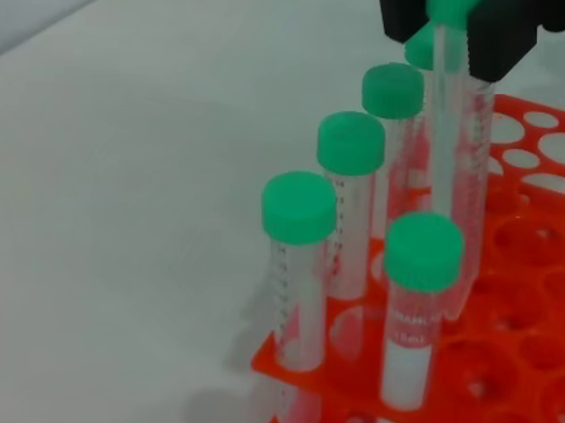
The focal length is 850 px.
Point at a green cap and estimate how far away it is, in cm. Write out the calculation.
Location: (425, 245)
Edge pixels: (419, 291), (428, 214)
Apparent span = √((428 − 419)² + (291 − 214)²) = 78 px
Physical span ≈ 2.1 cm
Depth = focal length × physical span ÷ apparent span = 850 × 2.1 ÷ 78 = 22.9 cm
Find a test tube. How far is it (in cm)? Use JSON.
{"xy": [300, 198], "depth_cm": 23.2}
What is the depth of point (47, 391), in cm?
32.3
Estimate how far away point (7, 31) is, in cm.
51.0
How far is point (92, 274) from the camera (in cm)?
37.2
